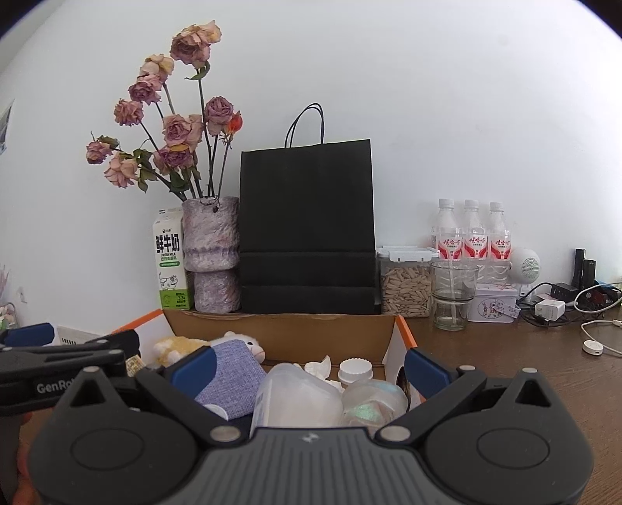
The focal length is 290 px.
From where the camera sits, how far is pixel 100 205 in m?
0.71

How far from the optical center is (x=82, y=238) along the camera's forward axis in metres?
0.75

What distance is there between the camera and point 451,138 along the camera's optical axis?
52.6cm

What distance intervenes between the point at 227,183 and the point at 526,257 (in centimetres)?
69.4

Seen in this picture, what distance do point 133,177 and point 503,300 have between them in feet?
2.45

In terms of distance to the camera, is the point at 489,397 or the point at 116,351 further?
the point at 116,351

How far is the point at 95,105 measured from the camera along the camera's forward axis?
2.105 ft

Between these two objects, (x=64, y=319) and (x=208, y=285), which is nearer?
(x=208, y=285)

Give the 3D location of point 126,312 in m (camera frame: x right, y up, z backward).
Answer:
(-0.578, -0.099, -0.763)

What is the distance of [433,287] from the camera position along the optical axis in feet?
1.61

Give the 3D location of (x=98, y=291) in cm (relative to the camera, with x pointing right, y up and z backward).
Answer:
(-70.9, -3.5, -77.3)

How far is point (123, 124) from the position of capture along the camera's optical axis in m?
0.45

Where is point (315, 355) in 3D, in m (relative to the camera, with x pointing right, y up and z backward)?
(0.005, -0.094, -0.356)

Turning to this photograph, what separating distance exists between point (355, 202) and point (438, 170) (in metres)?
0.23

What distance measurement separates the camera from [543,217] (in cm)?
51.7

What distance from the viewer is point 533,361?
0.998ft

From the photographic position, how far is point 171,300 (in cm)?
60.9

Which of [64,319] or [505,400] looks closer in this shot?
[505,400]

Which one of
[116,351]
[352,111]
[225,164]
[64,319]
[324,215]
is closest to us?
[116,351]

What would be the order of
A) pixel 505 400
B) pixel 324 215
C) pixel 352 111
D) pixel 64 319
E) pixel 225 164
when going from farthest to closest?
1. pixel 64 319
2. pixel 225 164
3. pixel 352 111
4. pixel 324 215
5. pixel 505 400

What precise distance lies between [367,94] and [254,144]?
280mm

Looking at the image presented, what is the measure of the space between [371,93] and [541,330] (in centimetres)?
59.6

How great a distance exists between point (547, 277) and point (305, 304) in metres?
0.60
